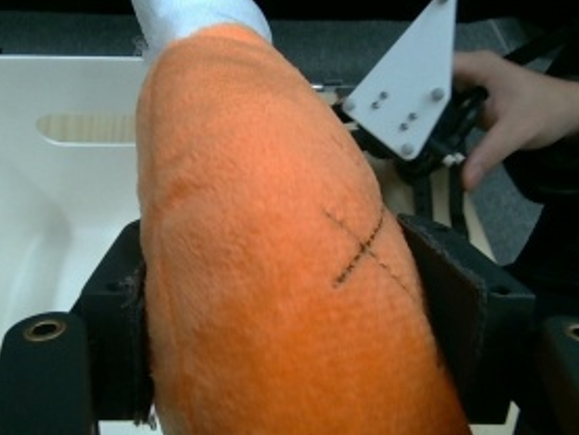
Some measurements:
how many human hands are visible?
There is one human hand visible.

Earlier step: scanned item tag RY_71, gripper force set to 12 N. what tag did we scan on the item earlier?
RY_71

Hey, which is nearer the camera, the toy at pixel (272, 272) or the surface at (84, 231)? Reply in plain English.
It looks like the toy at pixel (272, 272) is nearer.

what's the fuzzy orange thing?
It looks like a plush toy or part of one, with dark stitching on it.

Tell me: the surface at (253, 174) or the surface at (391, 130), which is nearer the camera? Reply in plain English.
The surface at (253, 174) sits closer.

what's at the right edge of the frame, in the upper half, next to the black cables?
a person's hand

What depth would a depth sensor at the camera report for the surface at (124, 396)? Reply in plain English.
Around 69 millimetres.

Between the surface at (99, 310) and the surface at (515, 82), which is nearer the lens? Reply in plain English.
The surface at (99, 310) is in front.

